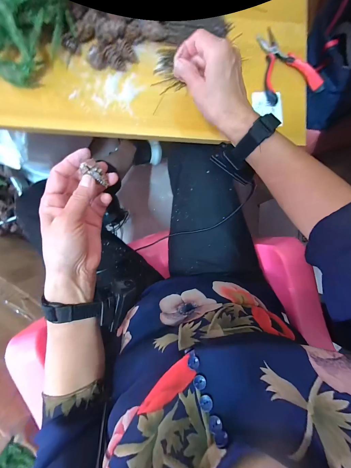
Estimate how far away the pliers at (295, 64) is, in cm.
32.8
